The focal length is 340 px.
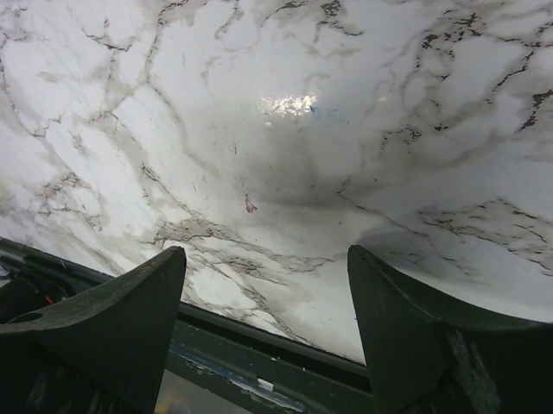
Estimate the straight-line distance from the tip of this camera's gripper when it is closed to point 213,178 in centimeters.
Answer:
4.9

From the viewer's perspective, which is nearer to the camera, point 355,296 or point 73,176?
point 355,296

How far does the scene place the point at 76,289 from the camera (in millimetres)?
415

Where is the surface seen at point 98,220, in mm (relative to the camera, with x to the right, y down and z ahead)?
(-143, 9, 268)

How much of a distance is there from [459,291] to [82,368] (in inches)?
5.23

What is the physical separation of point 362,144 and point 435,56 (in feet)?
0.118

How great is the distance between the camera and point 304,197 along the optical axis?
0.488 feet

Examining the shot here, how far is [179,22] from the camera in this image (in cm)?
12.9

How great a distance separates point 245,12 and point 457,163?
0.086 m

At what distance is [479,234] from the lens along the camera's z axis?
0.119 metres

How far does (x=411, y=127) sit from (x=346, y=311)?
109mm

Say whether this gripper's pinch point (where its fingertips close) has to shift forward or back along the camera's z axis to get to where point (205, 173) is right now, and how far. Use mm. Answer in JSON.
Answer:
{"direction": "forward", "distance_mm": 23}

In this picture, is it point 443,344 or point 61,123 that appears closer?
point 443,344

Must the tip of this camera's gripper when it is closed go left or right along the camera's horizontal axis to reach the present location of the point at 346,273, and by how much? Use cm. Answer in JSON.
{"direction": "right", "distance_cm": 3.9}

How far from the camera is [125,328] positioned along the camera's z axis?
91 millimetres

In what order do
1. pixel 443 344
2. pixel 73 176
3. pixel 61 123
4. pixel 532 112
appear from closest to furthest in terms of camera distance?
pixel 443 344 < pixel 532 112 < pixel 61 123 < pixel 73 176

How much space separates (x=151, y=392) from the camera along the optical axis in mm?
109

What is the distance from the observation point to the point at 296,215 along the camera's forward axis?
6.20 inches

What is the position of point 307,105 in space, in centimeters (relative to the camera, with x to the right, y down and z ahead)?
(1.0, -3.7, 12.3)

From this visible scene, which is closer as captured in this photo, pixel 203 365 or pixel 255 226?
pixel 255 226

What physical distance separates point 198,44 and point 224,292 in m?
0.162

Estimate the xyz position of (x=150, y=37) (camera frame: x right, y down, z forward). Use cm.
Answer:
(-5.3, -7.1, 13.9)

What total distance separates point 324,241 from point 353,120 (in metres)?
0.062

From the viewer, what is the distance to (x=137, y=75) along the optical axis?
156 millimetres

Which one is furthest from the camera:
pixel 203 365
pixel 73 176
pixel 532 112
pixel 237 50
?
pixel 203 365

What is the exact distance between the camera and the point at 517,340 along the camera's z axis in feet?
0.146

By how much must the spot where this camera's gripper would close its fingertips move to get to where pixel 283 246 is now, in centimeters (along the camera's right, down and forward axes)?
(0.9, 0.0, 2.6)
